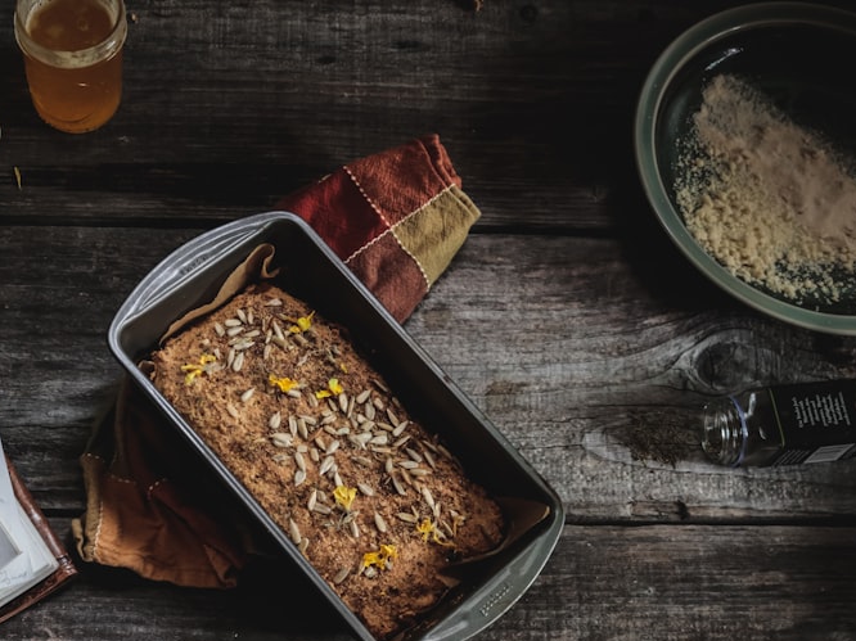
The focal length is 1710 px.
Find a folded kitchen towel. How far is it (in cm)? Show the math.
Location: (145, 455)
Edge pixels: (103, 563), (442, 147)
Size in pixels = √((442 - 103)² + (563 - 147)²) = 537 px
Real size ≈ 32.0 cm
Depth = focal length × real size / size in pixels = 1710 × 32.0 / 537 = 101.9 cm
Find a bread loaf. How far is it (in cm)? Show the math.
Location: (328, 454)
Edge pixels: (199, 317), (451, 585)
Size in pixels = √((451 - 199)² + (585 - 317)²) = 368 px
Real size ≈ 20.6 cm
Depth = focal length × real size / size in pixels = 1710 × 20.6 / 368 = 95.7 cm
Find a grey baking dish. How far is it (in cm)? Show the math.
Location: (401, 378)
Edge pixels: (189, 243), (528, 586)
Size in pixels = √((528 - 189)² + (586 - 243)²) = 482 px
Real size ≈ 26.9 cm
Depth = focal length × real size / size in pixels = 1710 × 26.9 / 482 = 95.4 cm
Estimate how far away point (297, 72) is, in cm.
109.6
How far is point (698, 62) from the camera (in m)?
1.074
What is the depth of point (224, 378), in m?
0.960
